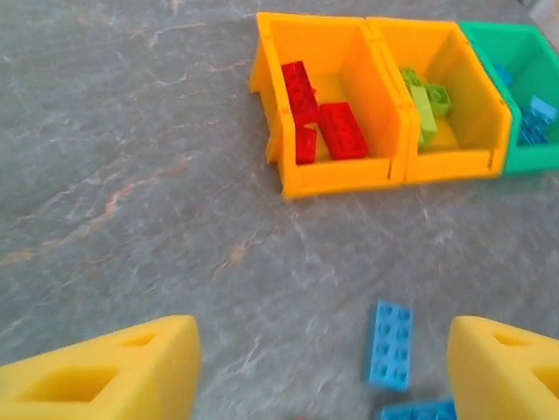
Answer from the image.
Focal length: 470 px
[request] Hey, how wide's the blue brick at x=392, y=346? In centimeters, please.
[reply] 3.6
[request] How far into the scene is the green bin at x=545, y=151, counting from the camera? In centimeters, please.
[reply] 50.9
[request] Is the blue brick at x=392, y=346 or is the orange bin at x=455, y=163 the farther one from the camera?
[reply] orange bin
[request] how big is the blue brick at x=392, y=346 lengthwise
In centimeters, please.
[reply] 6.6
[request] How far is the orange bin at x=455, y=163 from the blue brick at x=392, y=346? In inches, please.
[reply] 7.6
